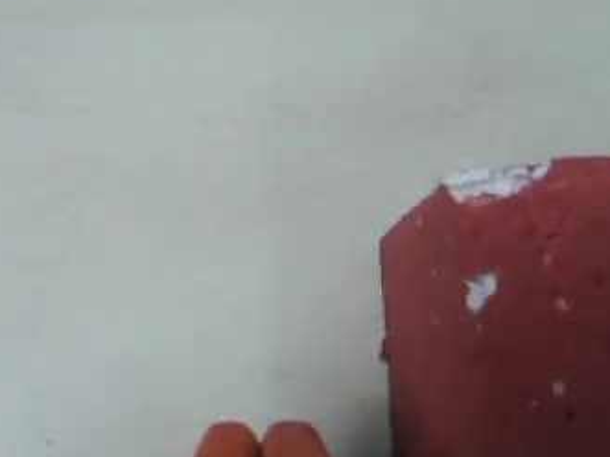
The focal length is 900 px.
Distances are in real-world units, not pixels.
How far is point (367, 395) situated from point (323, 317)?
16mm

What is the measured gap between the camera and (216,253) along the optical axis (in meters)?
0.169

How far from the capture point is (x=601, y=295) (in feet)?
0.367

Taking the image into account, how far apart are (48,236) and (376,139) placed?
66 mm

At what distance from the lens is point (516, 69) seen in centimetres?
18.9

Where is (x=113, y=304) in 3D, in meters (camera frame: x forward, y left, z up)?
(0.164, 0.035, -0.014)

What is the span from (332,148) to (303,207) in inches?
0.54

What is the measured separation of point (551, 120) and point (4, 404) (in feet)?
0.390

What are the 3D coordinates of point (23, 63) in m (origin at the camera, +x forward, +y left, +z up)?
(0.173, 0.054, 0.032)

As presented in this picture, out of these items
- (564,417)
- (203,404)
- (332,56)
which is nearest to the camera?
(564,417)

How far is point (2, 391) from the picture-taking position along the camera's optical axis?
157mm

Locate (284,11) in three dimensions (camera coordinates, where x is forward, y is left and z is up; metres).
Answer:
(0.185, 0.004, 0.044)

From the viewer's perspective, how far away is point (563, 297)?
0.369 feet

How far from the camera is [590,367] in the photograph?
0.110 metres

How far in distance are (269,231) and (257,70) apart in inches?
1.30

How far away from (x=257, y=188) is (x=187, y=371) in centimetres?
3.7

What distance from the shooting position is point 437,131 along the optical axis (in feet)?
0.599

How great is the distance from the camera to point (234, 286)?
16.8cm

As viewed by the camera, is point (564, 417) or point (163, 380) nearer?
point (564, 417)

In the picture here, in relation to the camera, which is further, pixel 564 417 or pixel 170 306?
pixel 170 306

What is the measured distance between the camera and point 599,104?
0.622ft

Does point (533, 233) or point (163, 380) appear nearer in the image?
point (533, 233)

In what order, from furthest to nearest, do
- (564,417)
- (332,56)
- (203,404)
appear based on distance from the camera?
(332,56)
(203,404)
(564,417)
